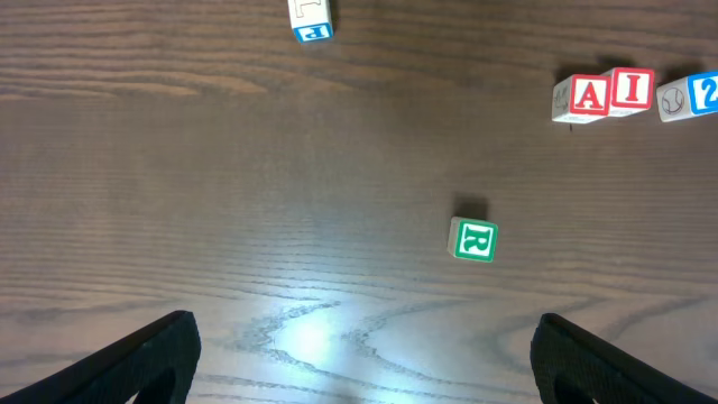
Question: lateral offset of the blue-lettered block at (307, 21) from the gripper fingers? Report lengths in inches.
Answer: 1.6 left

Question: How far away along the pointing direction is the blue-lettered block at (307, 21) from the gripper fingertips? Report lengths in inches.
Answer: 9.5

Question: Gripper-frame vertical error to the blue-lettered block at (307, 21)? Report lengths in inches.
Answer: 2.9 up

